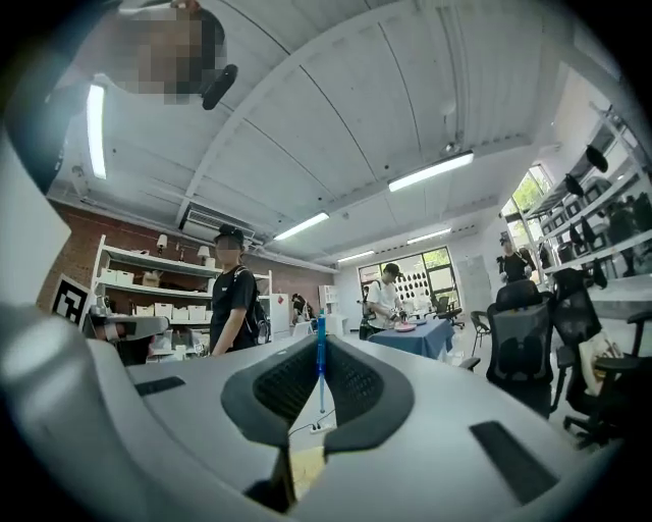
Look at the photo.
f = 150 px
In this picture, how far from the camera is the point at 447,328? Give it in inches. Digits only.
61.1
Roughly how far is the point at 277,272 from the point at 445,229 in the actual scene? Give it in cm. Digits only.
501.2
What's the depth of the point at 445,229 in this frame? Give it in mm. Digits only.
3585
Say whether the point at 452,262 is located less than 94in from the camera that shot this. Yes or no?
no
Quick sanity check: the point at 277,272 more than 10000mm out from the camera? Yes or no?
no
